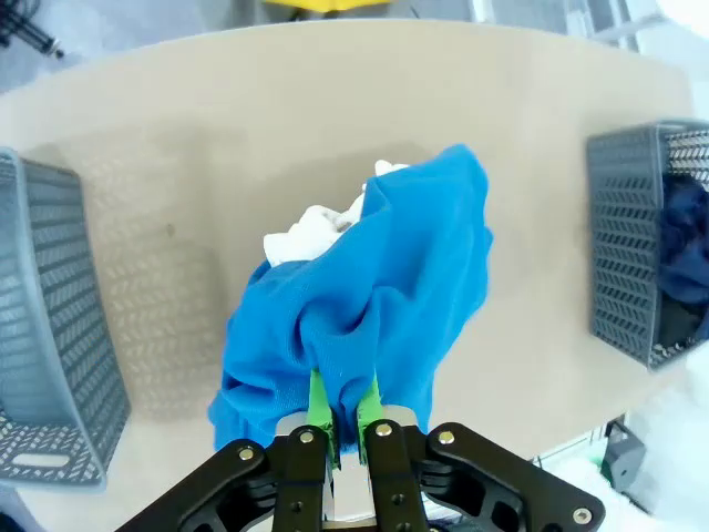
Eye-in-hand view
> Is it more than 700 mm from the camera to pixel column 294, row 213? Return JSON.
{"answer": false}
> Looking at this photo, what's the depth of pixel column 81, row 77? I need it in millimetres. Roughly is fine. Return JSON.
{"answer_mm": 309}
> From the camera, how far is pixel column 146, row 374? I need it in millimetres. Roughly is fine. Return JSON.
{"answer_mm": 383}
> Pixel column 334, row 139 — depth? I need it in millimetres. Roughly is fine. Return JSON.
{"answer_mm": 378}
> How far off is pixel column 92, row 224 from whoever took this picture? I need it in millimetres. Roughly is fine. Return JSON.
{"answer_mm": 343}
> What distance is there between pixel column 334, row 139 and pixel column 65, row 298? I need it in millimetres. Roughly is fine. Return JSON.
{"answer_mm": 289}
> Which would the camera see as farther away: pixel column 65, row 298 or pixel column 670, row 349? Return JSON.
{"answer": "pixel column 670, row 349"}
